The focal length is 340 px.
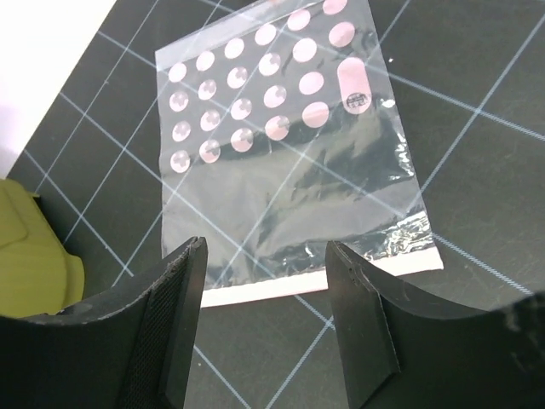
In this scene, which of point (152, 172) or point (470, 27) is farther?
point (152, 172)

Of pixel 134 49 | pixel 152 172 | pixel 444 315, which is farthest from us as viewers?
pixel 134 49

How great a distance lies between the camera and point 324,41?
0.339m

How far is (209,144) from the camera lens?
0.368m

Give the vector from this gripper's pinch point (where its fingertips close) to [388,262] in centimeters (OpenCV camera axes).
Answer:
(9.7, 2.8, 12.2)

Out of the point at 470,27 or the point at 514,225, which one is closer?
the point at 514,225

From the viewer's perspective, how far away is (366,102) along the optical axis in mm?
308

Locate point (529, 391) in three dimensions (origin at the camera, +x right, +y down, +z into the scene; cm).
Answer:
(3.0, 2.2, 3.9)

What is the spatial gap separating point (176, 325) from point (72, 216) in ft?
1.335

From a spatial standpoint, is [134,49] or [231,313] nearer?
[231,313]

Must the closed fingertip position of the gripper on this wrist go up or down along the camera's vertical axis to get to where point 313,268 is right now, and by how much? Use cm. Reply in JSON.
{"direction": "down", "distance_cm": 3.7}

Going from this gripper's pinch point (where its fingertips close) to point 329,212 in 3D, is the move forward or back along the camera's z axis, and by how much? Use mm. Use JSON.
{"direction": "forward", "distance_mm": 151}

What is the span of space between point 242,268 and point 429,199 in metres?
0.177

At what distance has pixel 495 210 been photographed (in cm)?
25.0

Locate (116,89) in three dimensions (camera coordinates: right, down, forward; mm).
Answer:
(-214, -158, 452)

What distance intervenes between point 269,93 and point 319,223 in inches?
5.94

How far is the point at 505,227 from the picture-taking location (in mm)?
245

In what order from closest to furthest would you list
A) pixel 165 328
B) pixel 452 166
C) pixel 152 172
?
pixel 165 328, pixel 452 166, pixel 152 172

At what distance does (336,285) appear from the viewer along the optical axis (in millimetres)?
125

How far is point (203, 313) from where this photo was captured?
32.8 centimetres

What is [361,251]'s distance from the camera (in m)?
0.282

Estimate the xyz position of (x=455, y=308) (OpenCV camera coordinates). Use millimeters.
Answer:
(39, 22, 72)

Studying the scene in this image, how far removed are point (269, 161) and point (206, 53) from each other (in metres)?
0.171

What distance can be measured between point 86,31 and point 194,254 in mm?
534

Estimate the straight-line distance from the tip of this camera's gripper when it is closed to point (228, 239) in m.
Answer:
0.191

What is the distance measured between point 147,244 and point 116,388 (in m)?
0.327

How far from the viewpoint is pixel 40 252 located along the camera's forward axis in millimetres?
355
